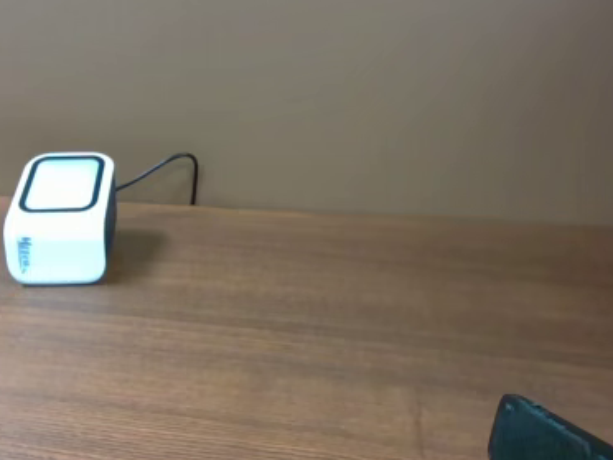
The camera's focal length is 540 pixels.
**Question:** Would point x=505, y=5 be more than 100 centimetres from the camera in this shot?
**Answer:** Nope.

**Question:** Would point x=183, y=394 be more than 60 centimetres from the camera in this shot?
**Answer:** Nope.

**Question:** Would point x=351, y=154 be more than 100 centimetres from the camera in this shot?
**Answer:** Nope.

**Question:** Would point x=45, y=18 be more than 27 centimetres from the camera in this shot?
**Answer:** Yep.

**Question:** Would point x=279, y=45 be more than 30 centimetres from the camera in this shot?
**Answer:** Yep.

